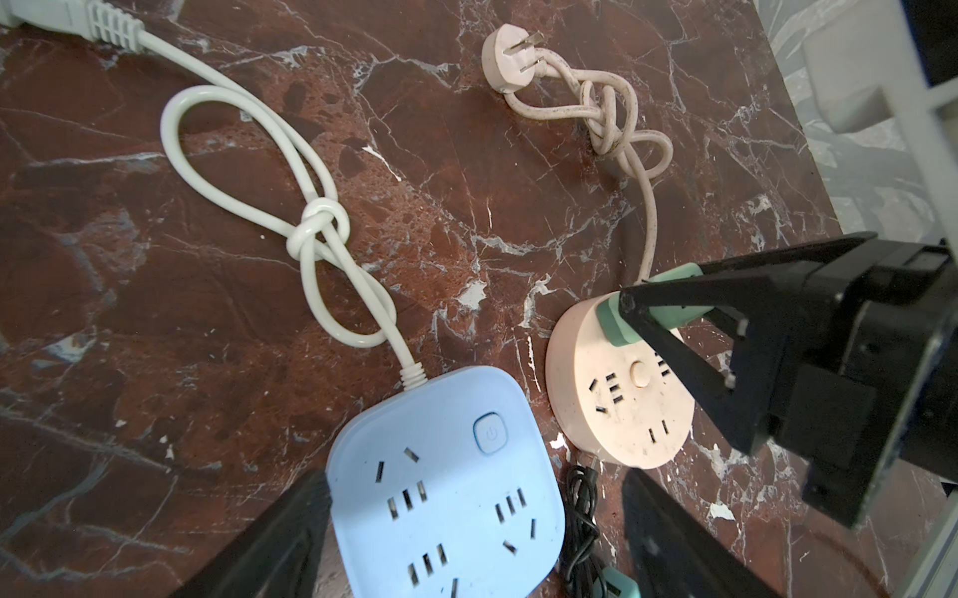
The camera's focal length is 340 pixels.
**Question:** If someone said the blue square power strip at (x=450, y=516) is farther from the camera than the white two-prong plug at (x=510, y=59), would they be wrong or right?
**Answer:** wrong

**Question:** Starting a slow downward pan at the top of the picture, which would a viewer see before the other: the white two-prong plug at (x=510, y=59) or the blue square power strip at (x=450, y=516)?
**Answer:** the white two-prong plug

